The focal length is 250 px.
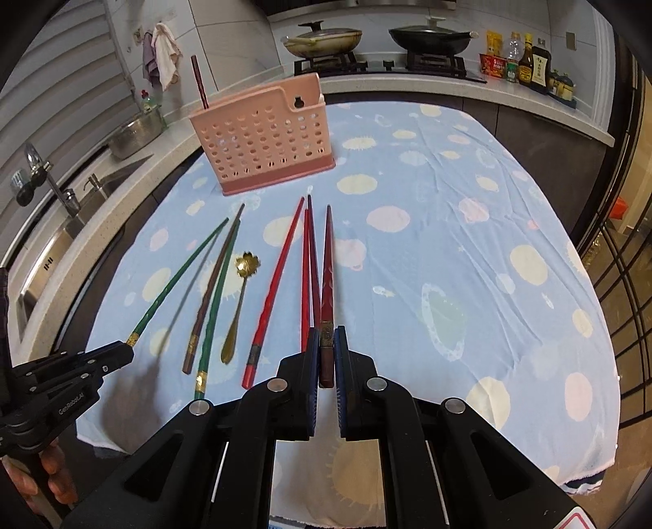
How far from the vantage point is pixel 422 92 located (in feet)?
1.831

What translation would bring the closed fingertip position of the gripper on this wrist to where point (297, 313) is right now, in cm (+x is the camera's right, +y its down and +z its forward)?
(-2.8, -0.1, 9.1)

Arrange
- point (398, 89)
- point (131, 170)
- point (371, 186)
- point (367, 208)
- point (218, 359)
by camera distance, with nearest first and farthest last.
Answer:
point (218, 359) < point (367, 208) < point (371, 186) < point (131, 170) < point (398, 89)

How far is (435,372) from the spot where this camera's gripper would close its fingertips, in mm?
97

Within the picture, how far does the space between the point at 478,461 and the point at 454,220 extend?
0.866ft

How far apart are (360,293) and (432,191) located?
17.4 centimetres

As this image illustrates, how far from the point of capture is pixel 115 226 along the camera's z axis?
351mm

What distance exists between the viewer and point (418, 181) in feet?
1.016

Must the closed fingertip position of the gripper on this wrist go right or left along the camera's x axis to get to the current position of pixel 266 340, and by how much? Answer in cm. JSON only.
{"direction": "left", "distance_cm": 5.4}

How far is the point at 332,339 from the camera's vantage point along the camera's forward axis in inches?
4.87

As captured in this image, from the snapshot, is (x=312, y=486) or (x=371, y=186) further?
(x=371, y=186)

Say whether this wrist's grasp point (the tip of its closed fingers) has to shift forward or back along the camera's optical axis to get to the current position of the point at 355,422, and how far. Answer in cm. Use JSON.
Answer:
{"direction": "back", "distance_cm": 6.6}

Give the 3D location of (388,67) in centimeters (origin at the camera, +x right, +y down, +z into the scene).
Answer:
(20.4, -69.3, 62.0)

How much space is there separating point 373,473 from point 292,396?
0.397ft

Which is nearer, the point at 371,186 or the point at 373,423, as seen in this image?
the point at 373,423

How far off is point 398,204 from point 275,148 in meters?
0.184

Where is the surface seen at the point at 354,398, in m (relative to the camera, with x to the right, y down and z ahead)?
(0.008, 0.039, 0.071)

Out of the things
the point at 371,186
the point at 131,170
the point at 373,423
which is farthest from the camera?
the point at 131,170

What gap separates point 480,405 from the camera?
0.143 metres

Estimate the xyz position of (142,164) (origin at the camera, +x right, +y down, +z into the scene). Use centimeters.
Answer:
(-47.6, -28.0, 47.2)

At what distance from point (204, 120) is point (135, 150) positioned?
2.254 ft

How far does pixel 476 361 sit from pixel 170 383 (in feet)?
0.891

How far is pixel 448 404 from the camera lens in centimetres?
6.2

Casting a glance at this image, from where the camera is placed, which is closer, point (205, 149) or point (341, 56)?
point (205, 149)

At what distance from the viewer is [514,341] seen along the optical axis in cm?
16.6

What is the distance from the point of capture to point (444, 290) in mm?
209

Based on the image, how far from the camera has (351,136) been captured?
0.427 m
